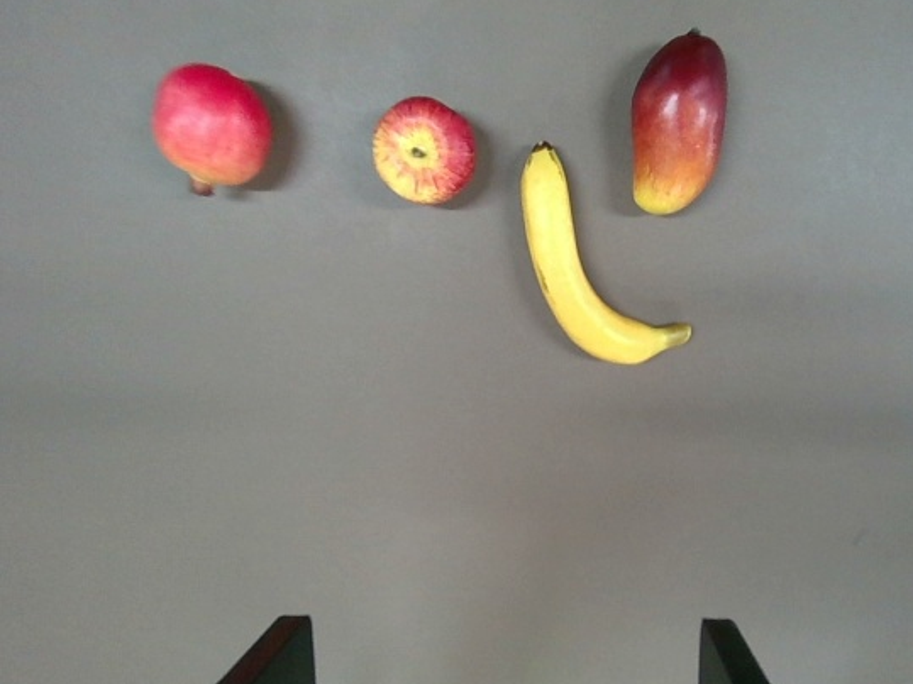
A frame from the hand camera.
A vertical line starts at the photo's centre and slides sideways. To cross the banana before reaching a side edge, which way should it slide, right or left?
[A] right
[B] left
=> A
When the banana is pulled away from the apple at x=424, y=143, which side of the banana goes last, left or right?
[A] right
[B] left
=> B
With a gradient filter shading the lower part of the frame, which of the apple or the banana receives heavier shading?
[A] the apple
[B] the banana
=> B
